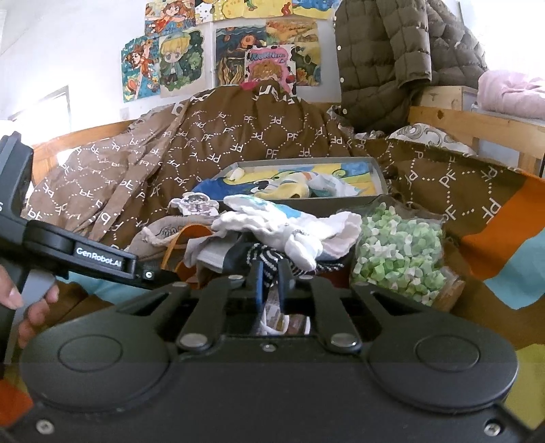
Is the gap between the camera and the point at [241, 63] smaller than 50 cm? No.
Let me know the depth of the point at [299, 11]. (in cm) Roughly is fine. 96 cm.
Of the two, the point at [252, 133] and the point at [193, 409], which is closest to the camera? The point at [193, 409].
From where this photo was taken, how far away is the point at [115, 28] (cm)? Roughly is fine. 97 cm.
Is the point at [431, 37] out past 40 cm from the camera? Yes.
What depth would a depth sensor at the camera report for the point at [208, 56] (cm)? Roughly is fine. 106 cm.
